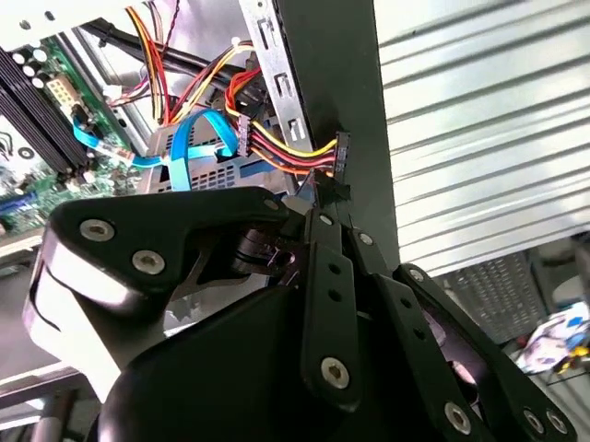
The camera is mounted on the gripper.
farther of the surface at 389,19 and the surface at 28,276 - The surface at 28,276
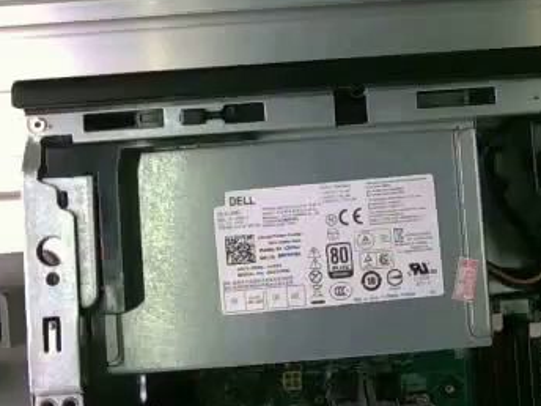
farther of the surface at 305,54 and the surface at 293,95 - The surface at 305,54
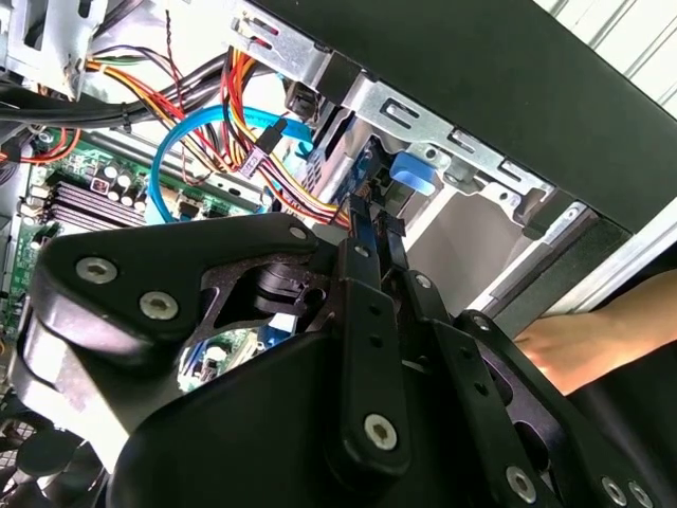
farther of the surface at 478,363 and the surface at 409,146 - The surface at 409,146
